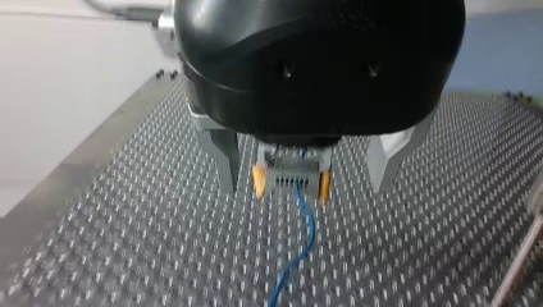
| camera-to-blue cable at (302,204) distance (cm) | 42 |
